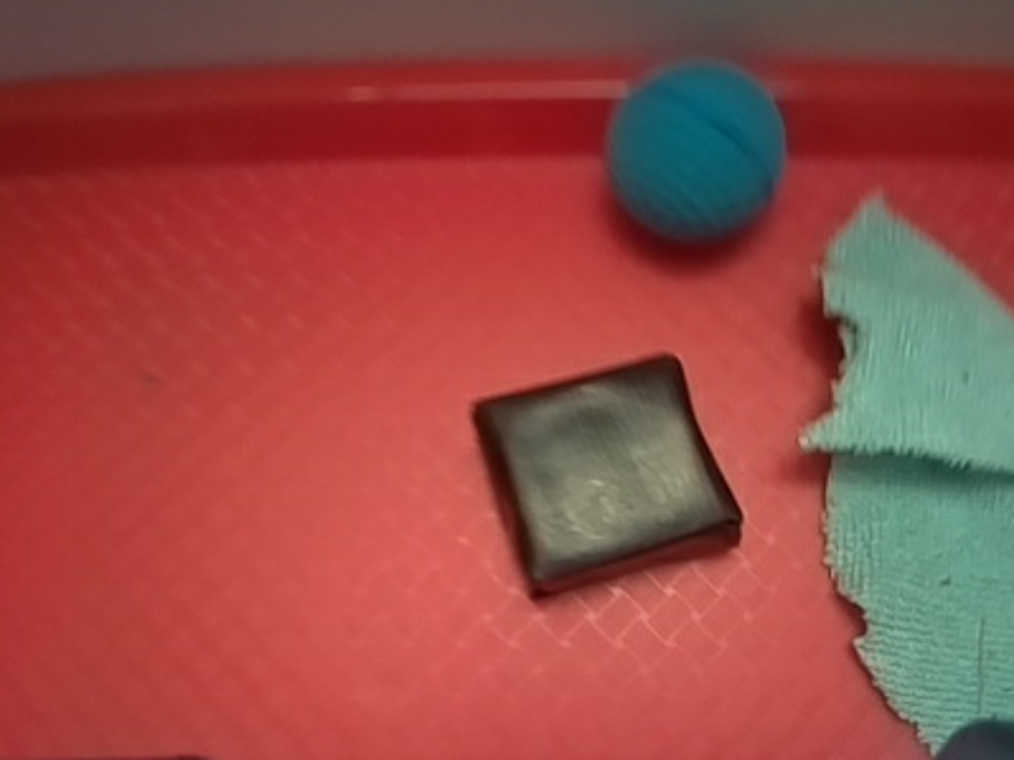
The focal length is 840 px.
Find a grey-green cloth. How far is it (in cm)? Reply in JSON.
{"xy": [997, 509], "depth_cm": 19.2}
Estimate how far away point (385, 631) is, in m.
0.195
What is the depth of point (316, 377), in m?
0.207
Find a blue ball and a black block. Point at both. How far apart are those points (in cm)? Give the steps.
Blue ball: pixel (697, 148), depth: about 19.1 cm
Black block: pixel (603, 471), depth: about 18.3 cm
Difference across the image: about 7.8 cm
Depth difference = 19.1 - 18.3 = 0.8 cm
Distance = sqrt(difference across the image^2 + depth difference^2) = sqrt(7.8^2 + 0.8^2) = 7.8 cm
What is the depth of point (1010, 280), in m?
0.208
